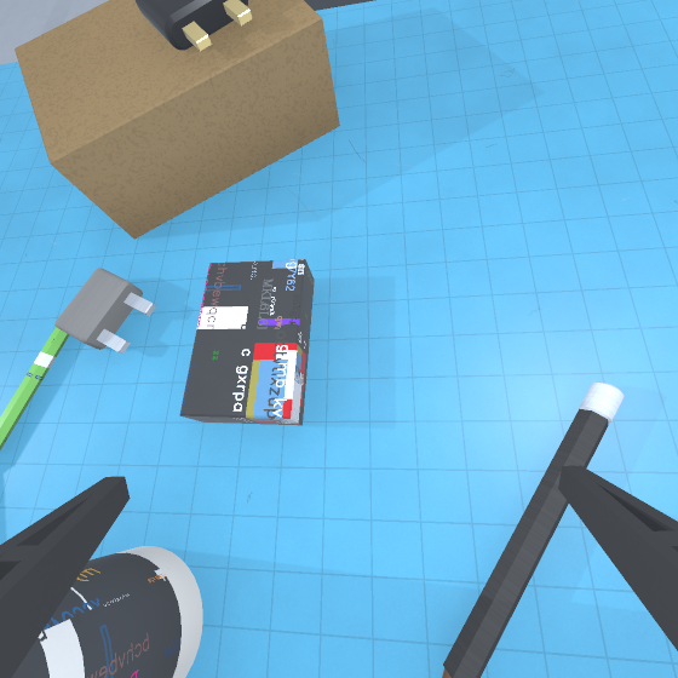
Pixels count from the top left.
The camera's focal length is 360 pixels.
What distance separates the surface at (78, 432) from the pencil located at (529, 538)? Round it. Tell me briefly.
Approximately 20cm.
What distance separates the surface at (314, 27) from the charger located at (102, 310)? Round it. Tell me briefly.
Approximately 17cm.
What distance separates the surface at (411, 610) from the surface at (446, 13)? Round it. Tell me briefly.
Approximately 33cm.
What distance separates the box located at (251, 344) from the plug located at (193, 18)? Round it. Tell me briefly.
Approximately 15cm.
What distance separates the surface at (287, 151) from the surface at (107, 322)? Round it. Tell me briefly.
Approximately 14cm.
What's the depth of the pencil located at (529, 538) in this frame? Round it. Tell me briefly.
About 12cm from the camera.
